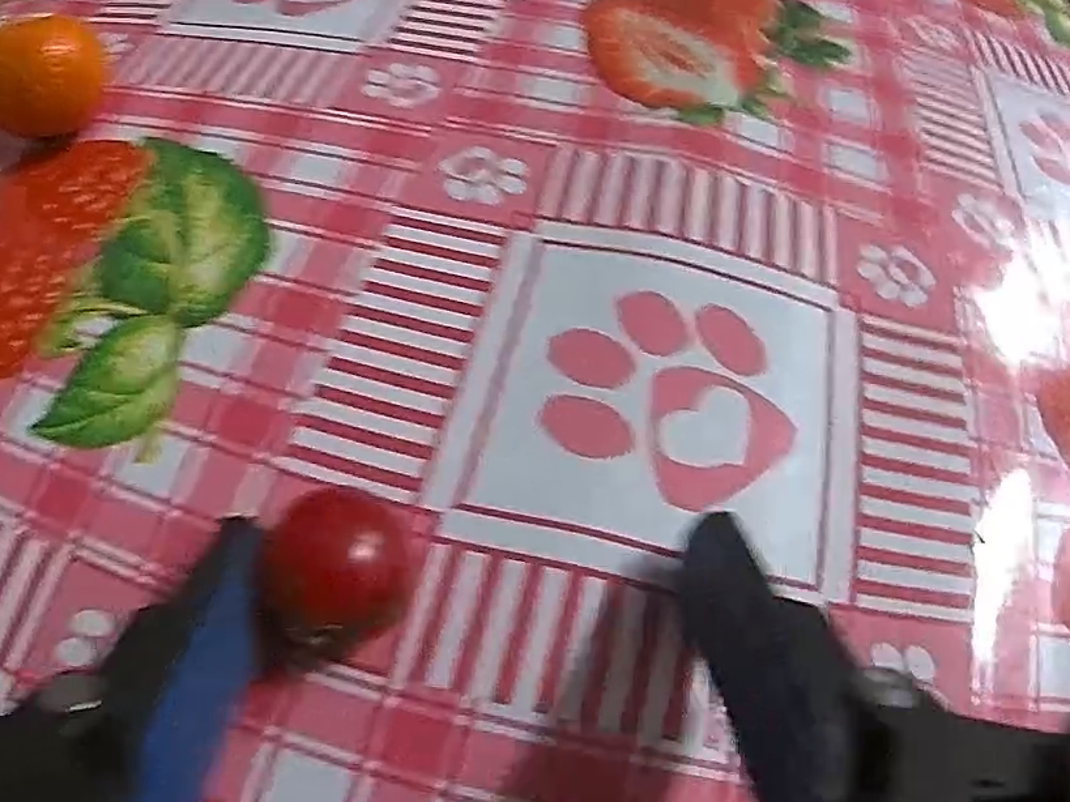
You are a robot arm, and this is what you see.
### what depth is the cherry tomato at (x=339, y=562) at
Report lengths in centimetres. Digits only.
10.8

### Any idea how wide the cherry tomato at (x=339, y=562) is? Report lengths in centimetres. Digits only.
2.3

